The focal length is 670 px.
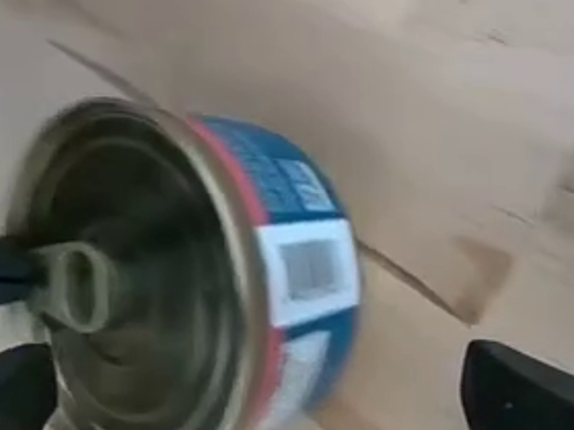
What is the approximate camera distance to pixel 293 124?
163 millimetres

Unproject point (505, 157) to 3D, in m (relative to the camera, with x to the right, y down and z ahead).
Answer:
(0.041, -0.011, 0.133)

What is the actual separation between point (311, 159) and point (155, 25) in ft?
0.22

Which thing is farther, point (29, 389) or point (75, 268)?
point (75, 268)

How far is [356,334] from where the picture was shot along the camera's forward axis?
15.5 centimetres

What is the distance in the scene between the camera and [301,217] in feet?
0.46

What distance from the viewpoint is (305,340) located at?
13.7 cm

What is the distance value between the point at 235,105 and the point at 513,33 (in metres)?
0.07

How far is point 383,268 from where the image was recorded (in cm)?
15.0

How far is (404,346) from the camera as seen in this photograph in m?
0.15

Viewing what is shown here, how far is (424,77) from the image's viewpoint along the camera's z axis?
142 mm

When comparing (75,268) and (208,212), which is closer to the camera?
(208,212)

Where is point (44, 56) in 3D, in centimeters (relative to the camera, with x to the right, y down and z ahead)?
(-8.4, -5.5, 22.6)

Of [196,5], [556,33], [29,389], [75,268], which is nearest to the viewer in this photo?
[29,389]

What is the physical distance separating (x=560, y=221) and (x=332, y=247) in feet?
0.14

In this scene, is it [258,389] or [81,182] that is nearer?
[258,389]

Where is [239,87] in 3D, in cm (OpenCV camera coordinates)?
(-1.3, -3.2, 17.3)

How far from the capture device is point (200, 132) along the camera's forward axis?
135 mm

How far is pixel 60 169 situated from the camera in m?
0.15

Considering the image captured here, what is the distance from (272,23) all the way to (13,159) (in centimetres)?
12.8

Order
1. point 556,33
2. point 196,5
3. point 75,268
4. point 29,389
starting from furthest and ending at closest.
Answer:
point 196,5 → point 75,268 → point 556,33 → point 29,389

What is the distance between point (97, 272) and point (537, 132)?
9.3 cm
